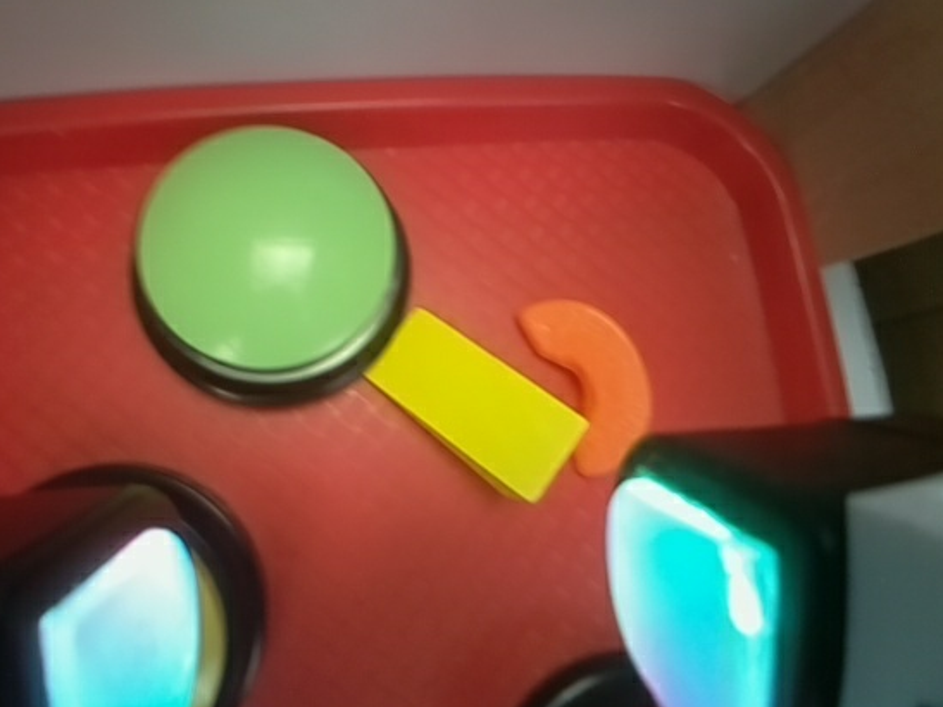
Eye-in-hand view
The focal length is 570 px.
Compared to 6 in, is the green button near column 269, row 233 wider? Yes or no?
No
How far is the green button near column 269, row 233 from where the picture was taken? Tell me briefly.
Close to 6.0 in.
